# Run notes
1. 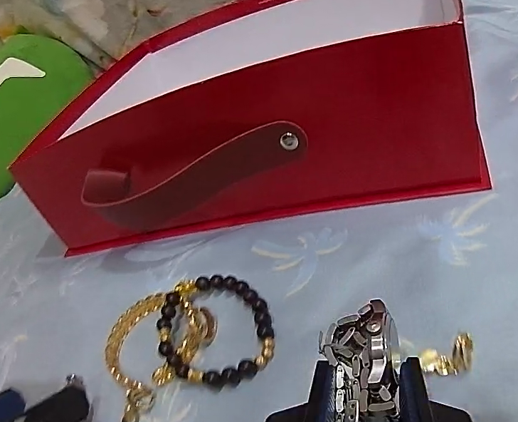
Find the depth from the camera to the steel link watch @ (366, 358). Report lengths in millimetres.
115 millimetres

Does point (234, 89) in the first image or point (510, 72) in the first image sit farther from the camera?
Point (510, 72) in the first image

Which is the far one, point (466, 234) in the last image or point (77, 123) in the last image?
Point (77, 123) in the last image

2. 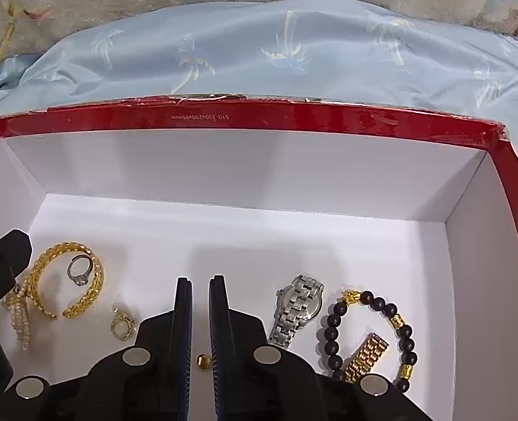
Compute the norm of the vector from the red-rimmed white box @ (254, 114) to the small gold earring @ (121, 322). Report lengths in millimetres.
144 millimetres

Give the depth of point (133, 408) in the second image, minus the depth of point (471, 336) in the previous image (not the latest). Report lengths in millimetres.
-87 millimetres

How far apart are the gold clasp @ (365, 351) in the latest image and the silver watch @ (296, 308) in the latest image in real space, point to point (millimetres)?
47 millimetres

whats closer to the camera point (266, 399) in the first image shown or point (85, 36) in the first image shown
Point (266, 399) in the first image shown

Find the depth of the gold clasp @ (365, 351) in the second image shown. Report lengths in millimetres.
172 millimetres

